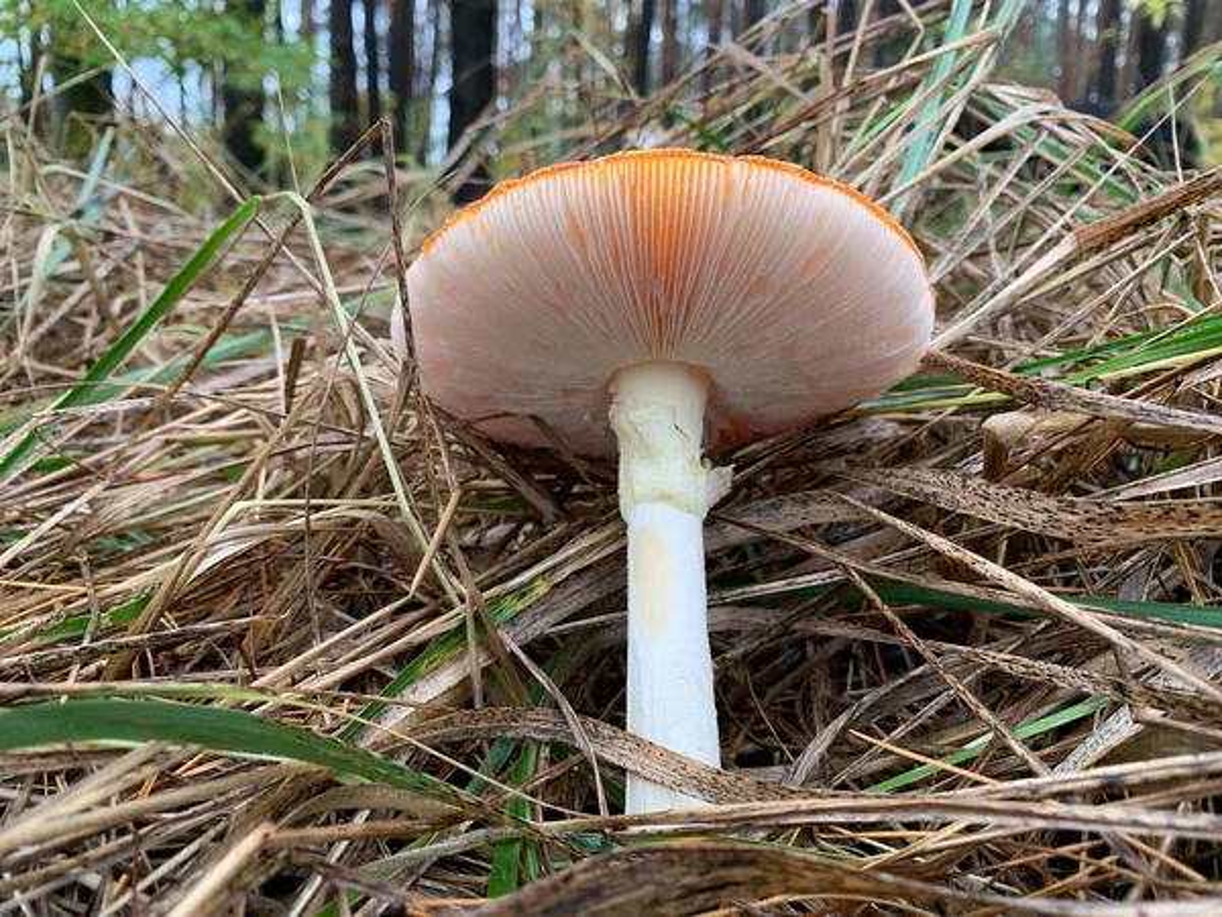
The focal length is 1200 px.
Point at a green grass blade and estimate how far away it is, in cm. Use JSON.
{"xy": [984, 740], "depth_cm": 26.0}
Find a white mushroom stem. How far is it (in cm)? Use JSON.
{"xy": [664, 567], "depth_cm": 28.0}
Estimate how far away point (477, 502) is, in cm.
33.7
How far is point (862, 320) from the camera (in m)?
0.279
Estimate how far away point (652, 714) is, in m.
0.266
